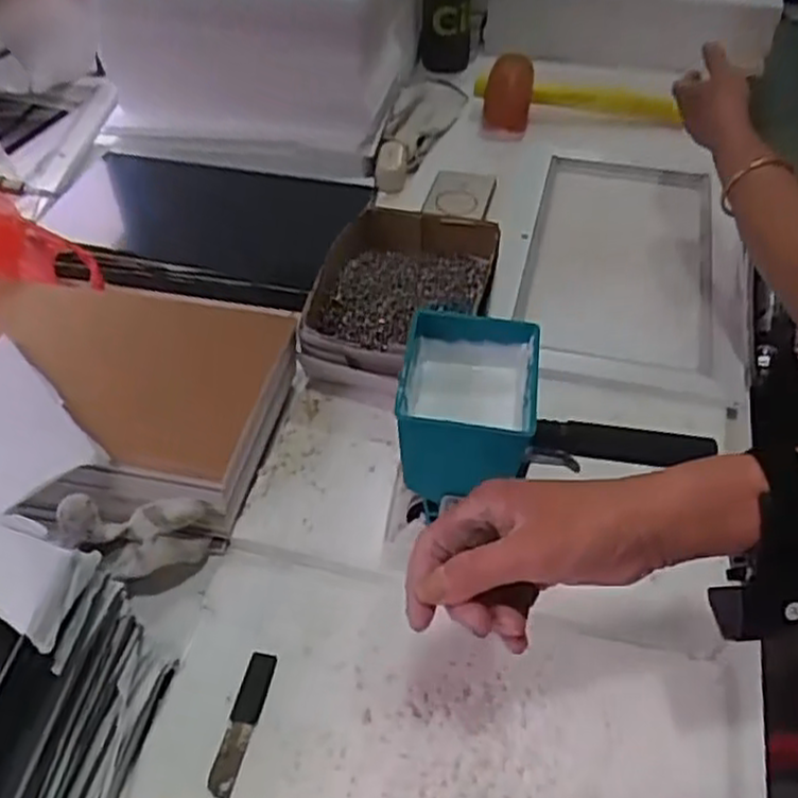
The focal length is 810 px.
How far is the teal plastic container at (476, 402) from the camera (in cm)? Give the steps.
Edge pixels: (431, 310), (431, 519)
Actual size: about 14.9 cm
Apparent size = 519 - 310 = 209 px
Distance = focal length * actual size / apparent size = 810 * 14.9 / 209 = 57.7 cm
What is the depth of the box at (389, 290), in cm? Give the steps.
Edge pixels: (308, 294), (489, 294)
Actual size: about 18.6 cm
Apparent size = 489 - 308 = 181 px
Distance = focal length * actual size / apparent size = 810 * 18.6 / 181 = 83.2 cm
